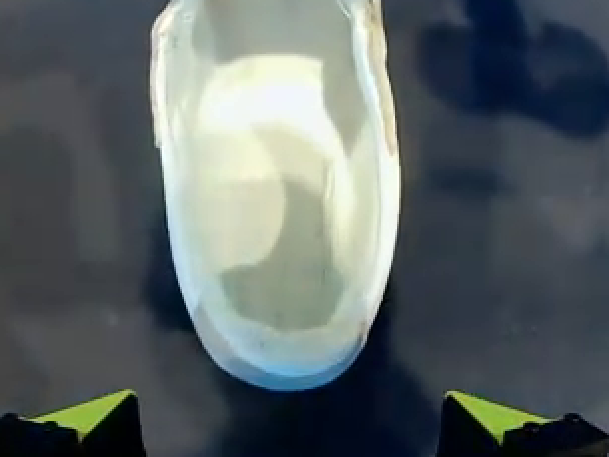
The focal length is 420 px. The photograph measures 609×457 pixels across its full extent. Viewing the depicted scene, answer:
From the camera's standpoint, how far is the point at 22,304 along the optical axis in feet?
0.707

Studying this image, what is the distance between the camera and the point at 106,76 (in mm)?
224

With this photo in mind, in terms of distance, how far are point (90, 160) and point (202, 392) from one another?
0.490ft

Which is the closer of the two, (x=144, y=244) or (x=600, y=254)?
(x=144, y=244)

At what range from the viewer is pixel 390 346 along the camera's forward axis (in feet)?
0.770

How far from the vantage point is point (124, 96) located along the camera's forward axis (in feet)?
0.738

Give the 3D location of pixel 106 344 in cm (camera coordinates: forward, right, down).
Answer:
(22.0, -11.5, 6.7)

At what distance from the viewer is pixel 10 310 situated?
214mm

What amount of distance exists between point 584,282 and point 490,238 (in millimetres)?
88

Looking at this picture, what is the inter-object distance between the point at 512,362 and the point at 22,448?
0.267 metres

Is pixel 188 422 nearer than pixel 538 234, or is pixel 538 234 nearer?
pixel 188 422

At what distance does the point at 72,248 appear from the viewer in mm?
220

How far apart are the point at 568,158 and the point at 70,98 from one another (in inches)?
12.90

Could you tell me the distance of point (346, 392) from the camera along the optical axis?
0.232m

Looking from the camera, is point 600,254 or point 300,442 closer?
point 300,442

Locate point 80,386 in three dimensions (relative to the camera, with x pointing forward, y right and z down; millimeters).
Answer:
(218, -135, 95)

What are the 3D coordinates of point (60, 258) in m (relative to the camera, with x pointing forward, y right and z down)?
(0.219, -0.143, 0.017)

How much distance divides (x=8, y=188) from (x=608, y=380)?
17.51 inches

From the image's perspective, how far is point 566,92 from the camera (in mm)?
251

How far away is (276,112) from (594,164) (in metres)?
0.227

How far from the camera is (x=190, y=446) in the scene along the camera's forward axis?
0.730 feet
